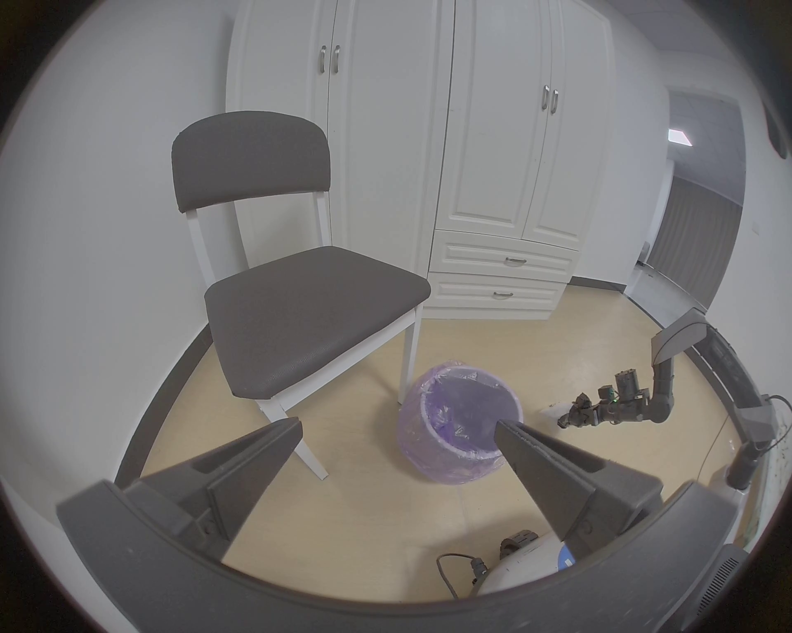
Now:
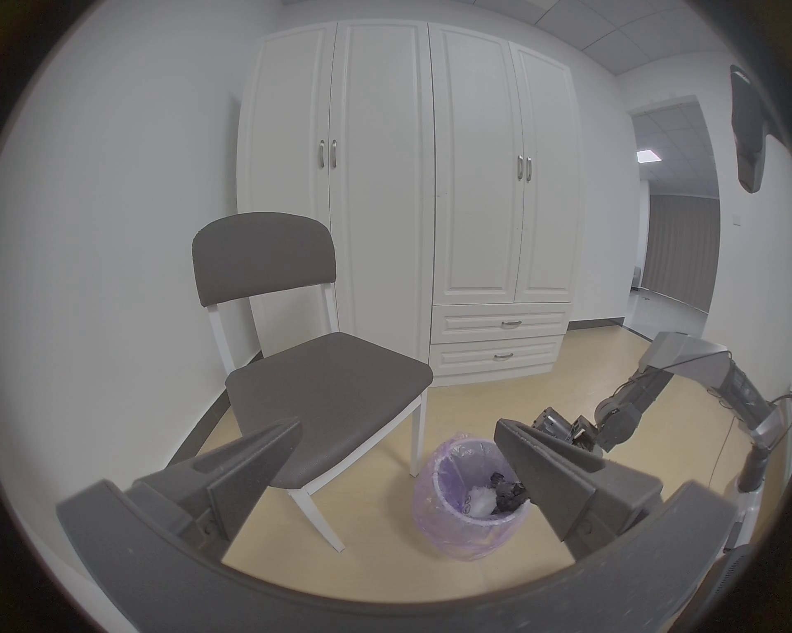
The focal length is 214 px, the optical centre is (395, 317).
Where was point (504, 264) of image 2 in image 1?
[516, 196]
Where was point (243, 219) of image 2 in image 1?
[230, 117]
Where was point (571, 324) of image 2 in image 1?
[574, 279]
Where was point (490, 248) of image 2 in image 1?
[503, 176]
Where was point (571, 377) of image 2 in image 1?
[567, 329]
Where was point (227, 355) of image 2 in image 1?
[208, 267]
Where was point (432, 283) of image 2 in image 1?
[436, 205]
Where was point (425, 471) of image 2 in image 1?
[412, 395]
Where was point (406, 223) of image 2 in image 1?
[413, 136]
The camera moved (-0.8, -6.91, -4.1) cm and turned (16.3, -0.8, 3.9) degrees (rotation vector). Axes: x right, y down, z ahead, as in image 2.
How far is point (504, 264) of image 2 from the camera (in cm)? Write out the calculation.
In image 1: (516, 196)
Lens distortion: too large to triangulate
Depth by eye: about 86.1 cm
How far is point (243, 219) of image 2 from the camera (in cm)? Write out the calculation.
In image 1: (230, 117)
Lens distortion: too large to triangulate
Depth by eye: about 41.6 cm
